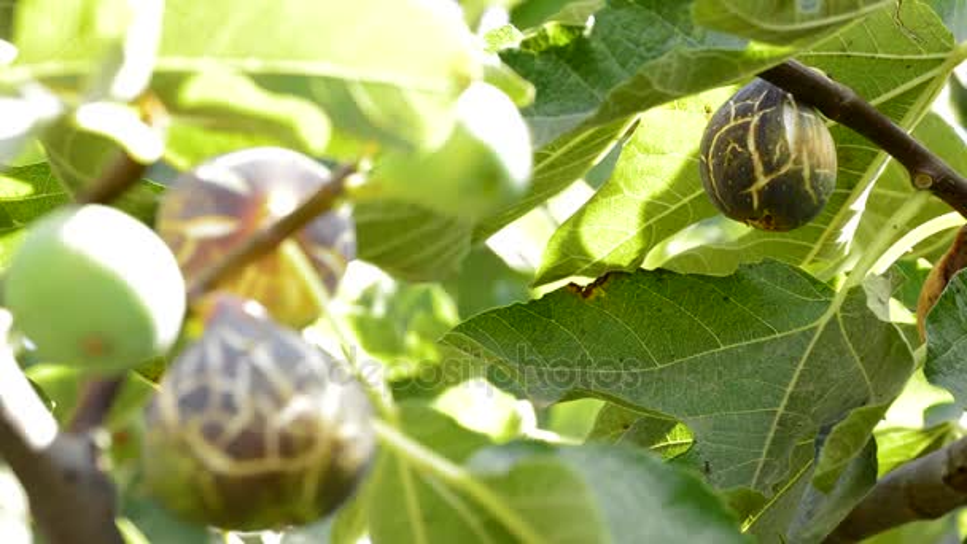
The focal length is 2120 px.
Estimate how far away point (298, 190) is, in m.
0.38
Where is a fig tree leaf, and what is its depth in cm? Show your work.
Pixel: (703, 357)
Endpoints: (449, 334), (907, 376)
Size in pixels = √((907 - 449)² + (376 - 334)²) = 460 px
Real size ≈ 13.0 cm
Depth = focal length · real size / size in pixels = 2120 · 13.0 / 460 = 59.9 cm
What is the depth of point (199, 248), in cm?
37.4
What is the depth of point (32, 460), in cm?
34.7
